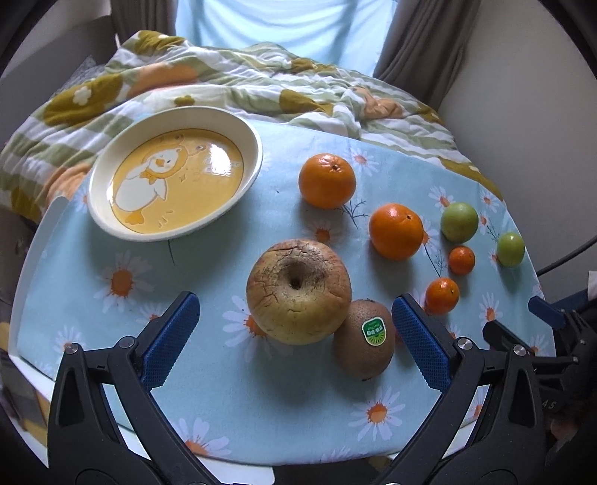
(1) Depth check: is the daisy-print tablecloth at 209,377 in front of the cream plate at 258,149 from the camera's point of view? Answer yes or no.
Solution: Yes.
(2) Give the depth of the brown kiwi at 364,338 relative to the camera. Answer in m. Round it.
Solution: Depth: 0.14 metres.
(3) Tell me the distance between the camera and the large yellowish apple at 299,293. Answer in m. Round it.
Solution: The large yellowish apple at 299,293 sits about 0.13 metres away.
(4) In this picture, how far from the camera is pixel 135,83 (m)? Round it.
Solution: It's roughly 0.52 metres from the lens.
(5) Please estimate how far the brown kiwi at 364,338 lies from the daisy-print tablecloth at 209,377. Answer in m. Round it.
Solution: 0.12 metres or so.
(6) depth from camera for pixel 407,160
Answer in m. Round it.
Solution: Roughly 0.33 metres.
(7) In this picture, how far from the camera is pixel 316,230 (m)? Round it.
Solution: Pixel 316,230 sits about 0.23 metres away.
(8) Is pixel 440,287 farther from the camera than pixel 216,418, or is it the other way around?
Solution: I'd go with pixel 440,287.
